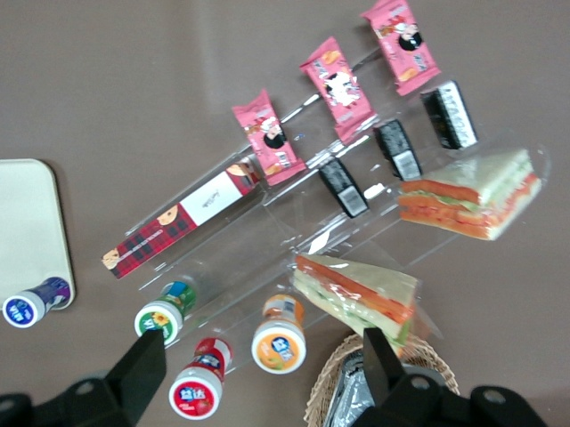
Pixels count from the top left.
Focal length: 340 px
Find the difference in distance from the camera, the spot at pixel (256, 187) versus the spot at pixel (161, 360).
Around 40.5 centimeters.
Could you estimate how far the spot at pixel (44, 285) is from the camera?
Around 57.4 centimeters.
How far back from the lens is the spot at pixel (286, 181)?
Around 54.2 centimeters.
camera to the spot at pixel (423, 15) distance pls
Around 48.8 centimeters.
